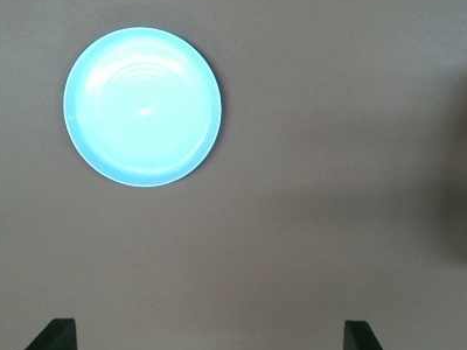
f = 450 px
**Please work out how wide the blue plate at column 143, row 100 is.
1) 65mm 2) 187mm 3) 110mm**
2

